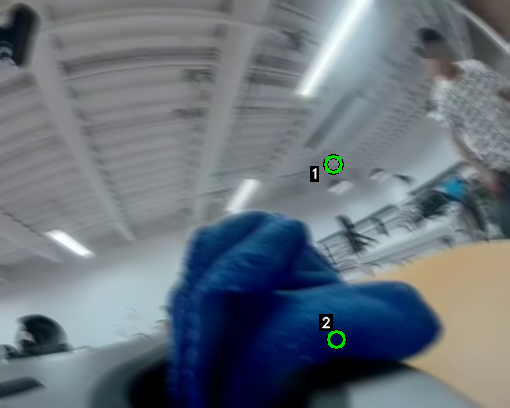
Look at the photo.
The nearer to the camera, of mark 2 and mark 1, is mark 2.
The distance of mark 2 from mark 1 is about 477 cm.
